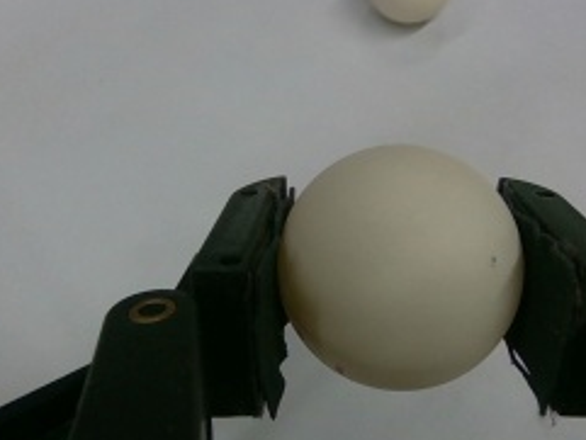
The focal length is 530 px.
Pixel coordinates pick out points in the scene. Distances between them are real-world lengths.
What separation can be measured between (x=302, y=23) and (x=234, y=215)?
18.7cm

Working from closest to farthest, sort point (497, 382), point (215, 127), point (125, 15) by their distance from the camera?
point (497, 382), point (215, 127), point (125, 15)

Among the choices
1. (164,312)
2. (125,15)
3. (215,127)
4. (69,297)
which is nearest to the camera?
(164,312)

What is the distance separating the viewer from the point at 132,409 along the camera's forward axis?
57 mm

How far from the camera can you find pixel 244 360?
0.258 ft

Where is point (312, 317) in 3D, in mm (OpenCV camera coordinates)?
(3, 15, 84)

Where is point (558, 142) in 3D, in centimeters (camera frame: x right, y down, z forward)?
(11.3, -3.3, 21.4)

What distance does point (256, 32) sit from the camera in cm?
25.3

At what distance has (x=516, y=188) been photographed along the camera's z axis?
93 millimetres

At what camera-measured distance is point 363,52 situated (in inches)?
9.57

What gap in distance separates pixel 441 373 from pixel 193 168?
16.2 centimetres

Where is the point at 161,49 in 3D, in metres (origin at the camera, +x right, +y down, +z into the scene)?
(-0.061, -0.080, 0.253)

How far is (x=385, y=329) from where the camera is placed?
0.076 meters

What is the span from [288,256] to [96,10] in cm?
23.1

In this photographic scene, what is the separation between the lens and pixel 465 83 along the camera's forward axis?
231 mm

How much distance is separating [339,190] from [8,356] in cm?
16.0

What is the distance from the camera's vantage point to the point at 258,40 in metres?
0.251

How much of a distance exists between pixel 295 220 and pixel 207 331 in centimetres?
2.4

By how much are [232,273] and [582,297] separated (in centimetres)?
4.8

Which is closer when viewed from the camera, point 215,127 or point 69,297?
point 69,297

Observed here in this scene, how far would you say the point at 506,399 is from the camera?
172 millimetres

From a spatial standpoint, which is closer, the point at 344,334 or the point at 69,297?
the point at 344,334
